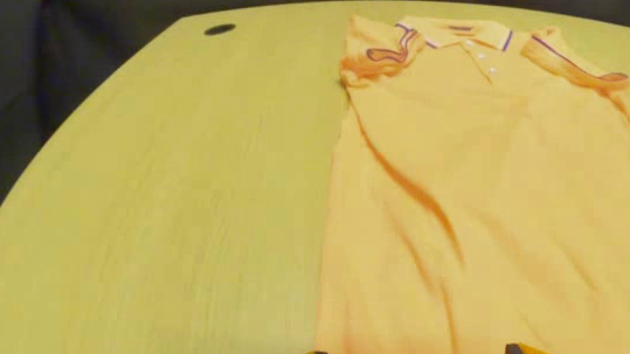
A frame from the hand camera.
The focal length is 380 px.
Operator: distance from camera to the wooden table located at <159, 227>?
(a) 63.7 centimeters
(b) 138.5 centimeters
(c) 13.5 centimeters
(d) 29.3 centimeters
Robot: (d)
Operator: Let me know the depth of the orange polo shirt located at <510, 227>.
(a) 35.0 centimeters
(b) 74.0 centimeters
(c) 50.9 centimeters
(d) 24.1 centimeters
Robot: (d)
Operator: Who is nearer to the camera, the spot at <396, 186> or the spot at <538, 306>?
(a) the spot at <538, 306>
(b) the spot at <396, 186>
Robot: (a)
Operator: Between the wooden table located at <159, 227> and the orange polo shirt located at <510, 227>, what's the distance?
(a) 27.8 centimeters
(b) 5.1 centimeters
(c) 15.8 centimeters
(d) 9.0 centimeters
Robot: (a)
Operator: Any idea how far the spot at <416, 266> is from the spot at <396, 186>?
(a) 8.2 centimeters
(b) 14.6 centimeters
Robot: (a)
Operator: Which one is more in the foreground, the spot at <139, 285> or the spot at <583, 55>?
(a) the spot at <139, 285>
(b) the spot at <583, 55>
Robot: (a)
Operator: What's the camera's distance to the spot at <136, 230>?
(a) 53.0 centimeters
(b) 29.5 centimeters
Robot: (b)
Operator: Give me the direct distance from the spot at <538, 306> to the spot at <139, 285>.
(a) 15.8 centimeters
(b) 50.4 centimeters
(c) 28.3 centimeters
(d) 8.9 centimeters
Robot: (c)
